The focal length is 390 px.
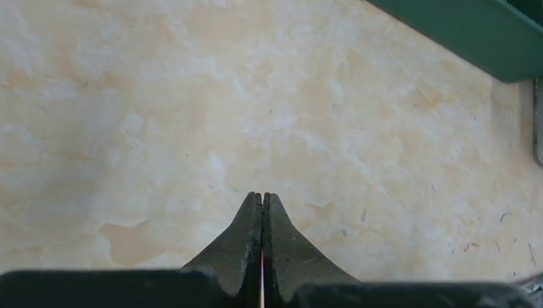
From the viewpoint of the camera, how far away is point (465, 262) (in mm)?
376

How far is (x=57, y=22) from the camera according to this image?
0.257 m

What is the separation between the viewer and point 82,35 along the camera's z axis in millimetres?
262

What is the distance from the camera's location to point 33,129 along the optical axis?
0.237 meters

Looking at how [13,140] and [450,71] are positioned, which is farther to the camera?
[450,71]

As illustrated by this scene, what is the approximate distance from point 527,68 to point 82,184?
0.455 metres

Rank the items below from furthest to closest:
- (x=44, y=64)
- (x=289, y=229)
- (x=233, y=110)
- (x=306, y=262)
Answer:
(x=233, y=110) > (x=44, y=64) > (x=289, y=229) > (x=306, y=262)

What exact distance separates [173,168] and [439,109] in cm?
28.4

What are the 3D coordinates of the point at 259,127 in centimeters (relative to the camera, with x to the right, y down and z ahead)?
(-1.0, -2.1, 30.8)

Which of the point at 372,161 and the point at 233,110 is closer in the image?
the point at 233,110

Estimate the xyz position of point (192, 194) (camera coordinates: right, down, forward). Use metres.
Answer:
(-0.056, 0.028, 0.273)

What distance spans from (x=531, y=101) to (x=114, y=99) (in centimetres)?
48.5

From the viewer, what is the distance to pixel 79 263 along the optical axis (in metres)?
0.232

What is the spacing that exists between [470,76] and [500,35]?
61 mm

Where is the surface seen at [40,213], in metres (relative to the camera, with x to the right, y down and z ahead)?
(-0.138, 0.035, 0.229)

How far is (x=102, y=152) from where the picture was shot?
252 millimetres

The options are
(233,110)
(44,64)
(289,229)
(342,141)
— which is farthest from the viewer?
(342,141)

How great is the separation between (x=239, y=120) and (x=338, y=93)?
0.333 feet

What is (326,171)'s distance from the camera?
32.7 cm

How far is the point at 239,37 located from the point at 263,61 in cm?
2.7

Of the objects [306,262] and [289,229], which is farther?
[289,229]

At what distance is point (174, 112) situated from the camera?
0.280 m

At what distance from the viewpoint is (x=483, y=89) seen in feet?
1.472
